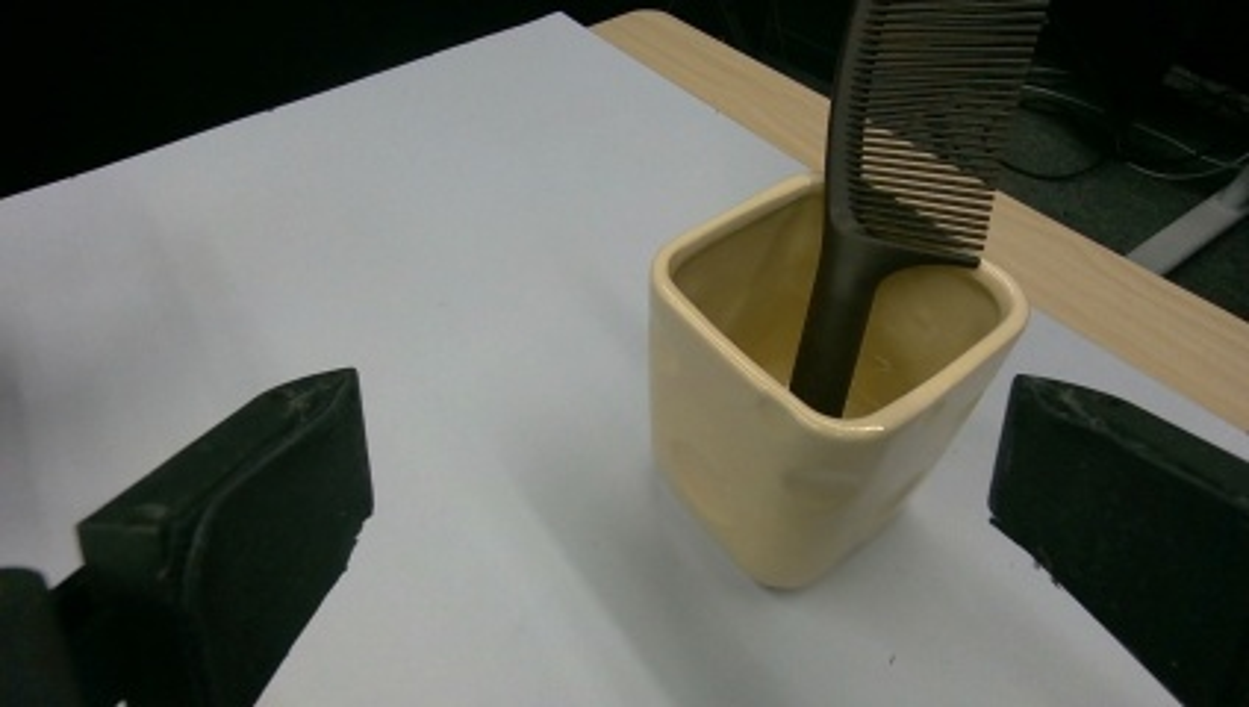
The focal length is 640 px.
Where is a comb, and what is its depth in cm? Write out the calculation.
Position in the image: (935, 54)
Edge pixels: (825, 178), (987, 221)
Apparent size = √((987 − 825)² + (221 − 178)²) = 168 px
Physical size ≈ 4.5 cm
Depth = focal length × physical size ÷ apparent size = 640 × 4.5 ÷ 168 = 17.1 cm
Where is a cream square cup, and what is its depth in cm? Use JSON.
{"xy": [790, 478], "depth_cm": 16.5}
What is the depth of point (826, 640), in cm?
21.7
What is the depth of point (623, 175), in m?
0.39
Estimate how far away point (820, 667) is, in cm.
21.2
